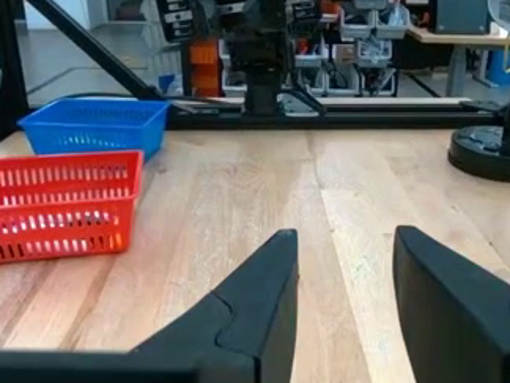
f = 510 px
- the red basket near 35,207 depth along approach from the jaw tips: 26cm
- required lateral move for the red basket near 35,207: Left
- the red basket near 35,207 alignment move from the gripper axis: Left 21cm, then down 12cm
